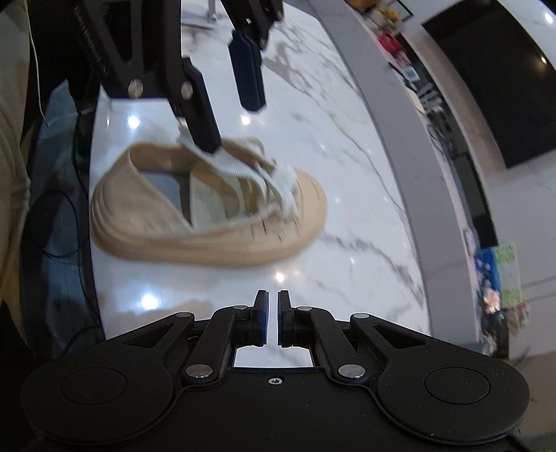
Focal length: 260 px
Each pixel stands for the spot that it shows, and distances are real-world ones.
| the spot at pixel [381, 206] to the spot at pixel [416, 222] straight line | 109.3 centimeters. |
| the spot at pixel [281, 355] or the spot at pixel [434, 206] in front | The spot at pixel [281, 355]. |
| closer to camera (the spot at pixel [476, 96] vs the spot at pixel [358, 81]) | The spot at pixel [476, 96]. |
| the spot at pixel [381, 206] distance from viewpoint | 47.8 centimeters. |
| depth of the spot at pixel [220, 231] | 19.3 centimeters. |
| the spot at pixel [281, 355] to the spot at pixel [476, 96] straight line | 172.3 centimeters. |
